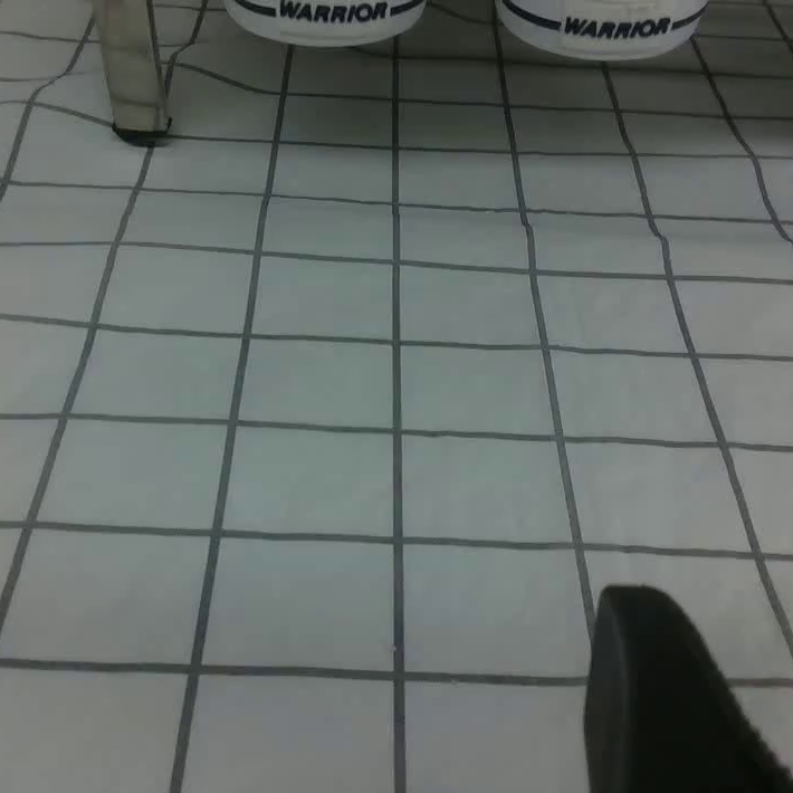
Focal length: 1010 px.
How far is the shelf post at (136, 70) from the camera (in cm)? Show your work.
Physical span ≈ 2.2 cm
Edge pixels: (104, 76), (162, 67)
Span in pixels = √((162 − 104)² + (76 − 67)²) = 59 px
Distance from the camera = focal length × physical span / span in pixels = 1010 × 2.2 / 59 = 37.7 cm
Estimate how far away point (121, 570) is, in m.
0.256
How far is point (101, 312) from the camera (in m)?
0.327
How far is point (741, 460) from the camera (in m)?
0.293
